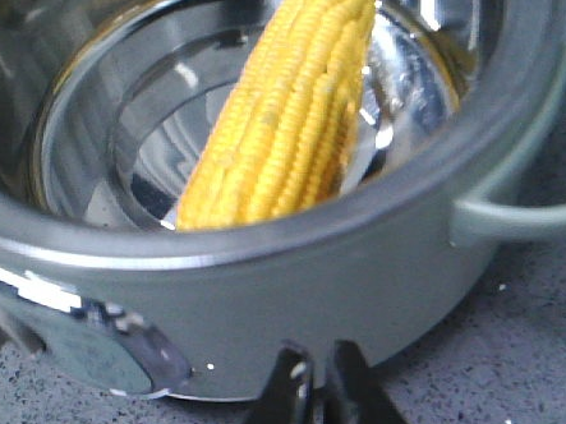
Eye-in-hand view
(1) Give me the range from the camera to the surface at 170,179. Report lengths in cm.
Solution: 28.7
(2) Give me the range from the camera to the surface at 33,40. Report lengths in cm.
Solution: 28.5
(3) Give me the range from the camera to the surface at 355,13. Report lengths in cm.
Solution: 26.5
(4) Give me the range from the camera to the surface at 452,355. Report lengths in cm.
Solution: 27.2
(5) Give me the range from the camera to the surface at 478,173. Report lengths in cm.
Solution: 17.3
(6) Give me the range from the camera to the surface at 225,390. Report lengths in cm.
Solution: 23.2
